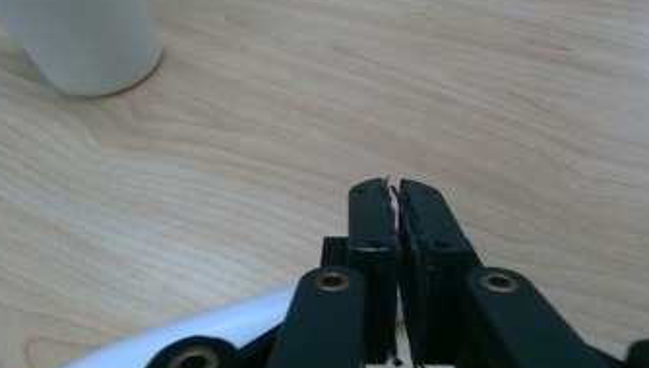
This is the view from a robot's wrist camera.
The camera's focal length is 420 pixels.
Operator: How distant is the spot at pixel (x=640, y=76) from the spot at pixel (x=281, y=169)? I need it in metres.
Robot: ~0.219 m
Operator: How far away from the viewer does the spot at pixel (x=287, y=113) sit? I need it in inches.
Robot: The camera is 9.6 in from the spot at pixel (x=287, y=113).
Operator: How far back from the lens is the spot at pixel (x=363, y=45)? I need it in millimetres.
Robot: The camera is 278 mm from the spot at pixel (x=363, y=45).
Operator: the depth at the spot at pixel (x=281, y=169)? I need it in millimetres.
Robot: 217 mm from the camera.
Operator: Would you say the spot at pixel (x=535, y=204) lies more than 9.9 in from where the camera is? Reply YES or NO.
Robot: NO
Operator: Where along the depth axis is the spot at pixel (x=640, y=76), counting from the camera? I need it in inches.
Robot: Maybe 9.3 in.
